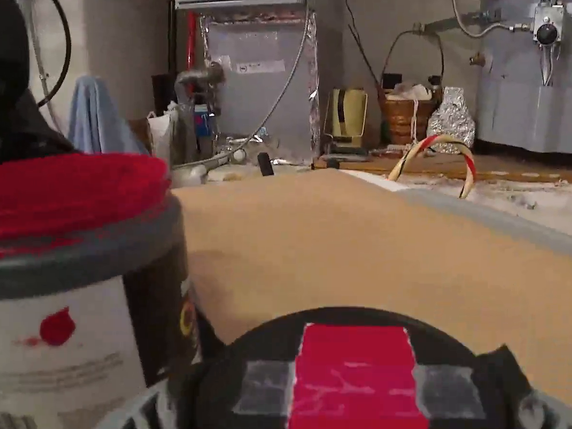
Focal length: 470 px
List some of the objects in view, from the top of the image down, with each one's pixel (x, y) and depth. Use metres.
wicker basket: [397, 113]; 1.537 m
blue cloth: [96, 125]; 1.055 m

